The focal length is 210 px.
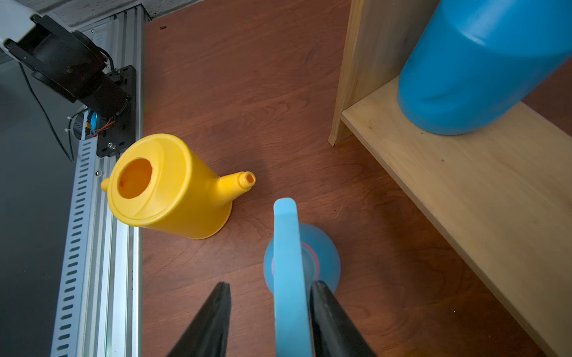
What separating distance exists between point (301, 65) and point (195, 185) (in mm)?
297

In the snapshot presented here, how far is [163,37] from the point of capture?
1.523 ft

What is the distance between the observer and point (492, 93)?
0.563ft

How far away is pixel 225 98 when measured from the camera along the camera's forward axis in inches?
15.05

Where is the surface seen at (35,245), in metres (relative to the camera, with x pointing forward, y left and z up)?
(0.322, 0.423, -0.106)

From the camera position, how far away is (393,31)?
0.639 ft

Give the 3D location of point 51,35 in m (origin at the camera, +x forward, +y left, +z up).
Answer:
(0.261, 0.323, 0.185)

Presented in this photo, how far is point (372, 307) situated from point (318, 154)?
19.8 cm

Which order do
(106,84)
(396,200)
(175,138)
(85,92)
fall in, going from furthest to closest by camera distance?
(106,84) → (85,92) → (396,200) → (175,138)

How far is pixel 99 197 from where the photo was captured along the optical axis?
0.338 m

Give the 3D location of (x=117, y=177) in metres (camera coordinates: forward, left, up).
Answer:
(0.208, 0.178, 0.001)

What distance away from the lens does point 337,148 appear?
1.070 feet

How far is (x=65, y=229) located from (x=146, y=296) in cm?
19.8

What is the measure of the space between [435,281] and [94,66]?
55.2 centimetres

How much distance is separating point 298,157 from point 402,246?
0.177 metres

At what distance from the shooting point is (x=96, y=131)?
0.377 m

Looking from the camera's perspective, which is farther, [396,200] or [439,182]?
[396,200]

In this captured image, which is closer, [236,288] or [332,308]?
[332,308]

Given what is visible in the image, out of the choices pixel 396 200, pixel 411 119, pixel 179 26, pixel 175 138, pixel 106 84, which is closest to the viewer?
pixel 175 138

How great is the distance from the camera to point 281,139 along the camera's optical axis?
34.1 cm

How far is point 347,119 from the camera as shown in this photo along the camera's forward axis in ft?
0.832

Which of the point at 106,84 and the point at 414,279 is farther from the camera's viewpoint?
the point at 106,84

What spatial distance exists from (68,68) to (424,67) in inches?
17.74
